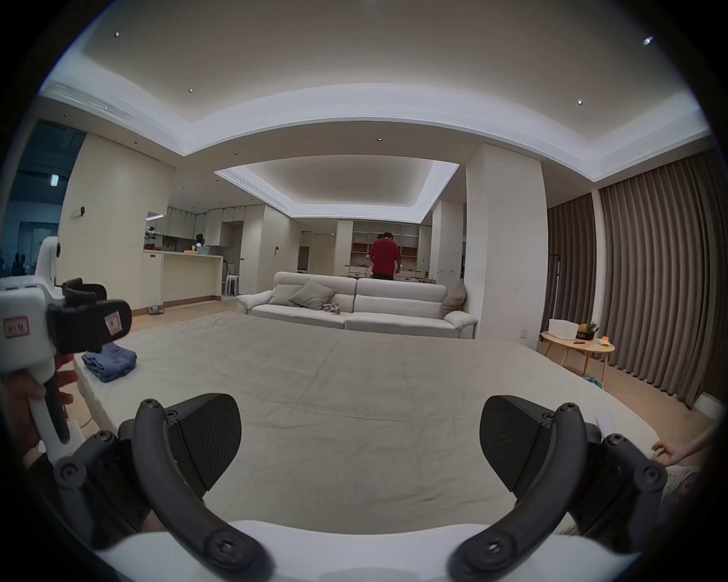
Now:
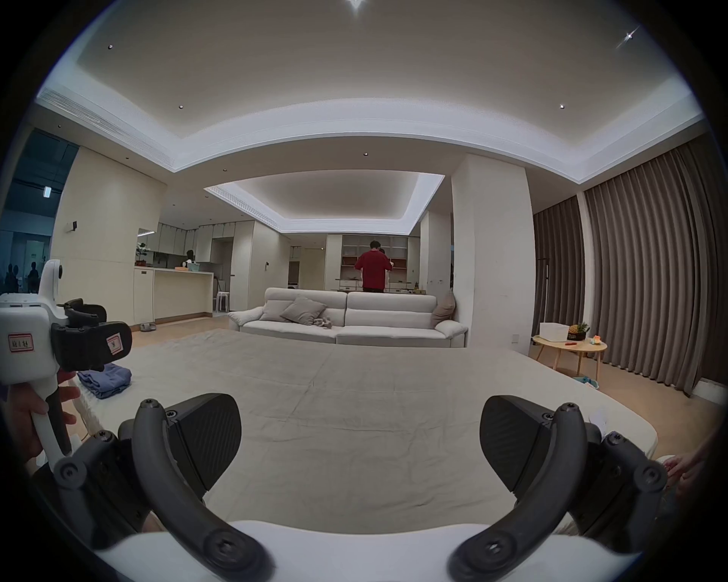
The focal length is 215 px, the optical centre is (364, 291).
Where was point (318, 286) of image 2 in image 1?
[327, 272]
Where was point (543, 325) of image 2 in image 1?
[552, 322]
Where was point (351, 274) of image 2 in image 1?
[361, 261]
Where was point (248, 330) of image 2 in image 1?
[257, 314]
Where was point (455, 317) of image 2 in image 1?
[465, 308]
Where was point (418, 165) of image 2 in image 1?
[431, 153]
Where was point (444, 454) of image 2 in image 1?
[453, 447]
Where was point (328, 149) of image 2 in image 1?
[341, 134]
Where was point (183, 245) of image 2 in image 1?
[192, 229]
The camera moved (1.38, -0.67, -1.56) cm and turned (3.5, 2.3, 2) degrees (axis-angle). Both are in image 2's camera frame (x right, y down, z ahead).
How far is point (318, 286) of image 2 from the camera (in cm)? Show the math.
Same point in image 1: (327, 272)
Lens distortion: small
Corrected for the turn = (327, 272) rotated by (-3.5, -2.3, -2) degrees = (318, 287)
Shift in y = 287 - 286 = 1 px, too small to triangulate
Estimated depth ≈ 741.1 cm
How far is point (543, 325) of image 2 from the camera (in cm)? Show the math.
Same point in image 1: (552, 322)
Lens distortion: too large to triangulate
Estimated depth ≈ 159.6 cm
